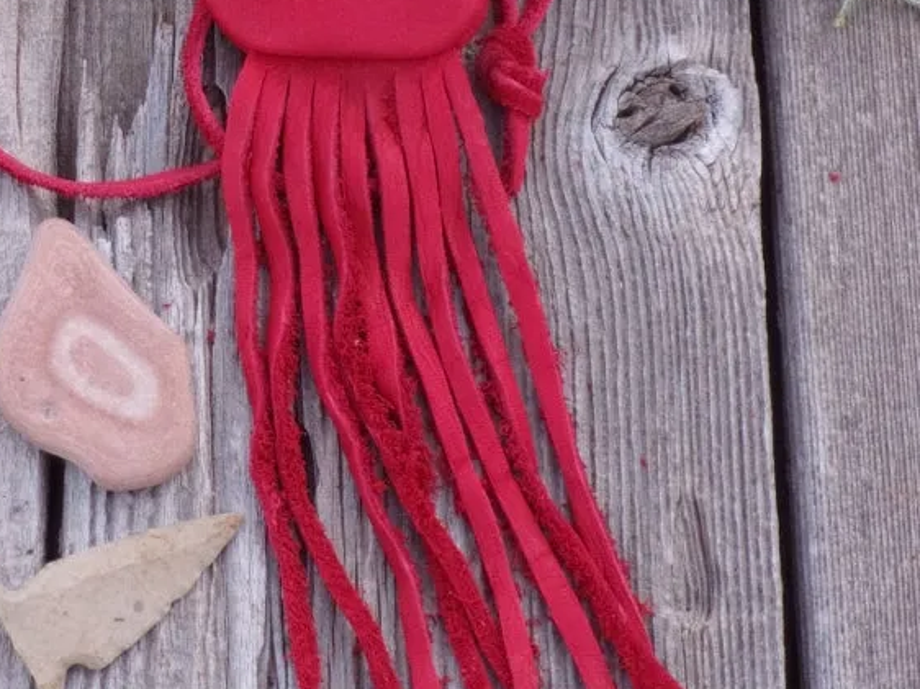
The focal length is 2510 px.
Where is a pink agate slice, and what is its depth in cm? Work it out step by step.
Position in the image: (90, 369)
Edge pixels: (30, 247), (154, 481)
Apparent size = sqrt((154 - 30)^2 + (481 - 247)^2) = 265 px
Physical size: about 5.3 cm
Distance = focal length * physical size / apparent size = 2510 * 5.3 / 265 = 50.2 cm
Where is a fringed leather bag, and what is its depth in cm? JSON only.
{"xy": [385, 182], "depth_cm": 49.6}
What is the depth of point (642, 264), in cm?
51.1
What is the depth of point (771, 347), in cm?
51.5
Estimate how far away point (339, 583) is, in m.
0.484
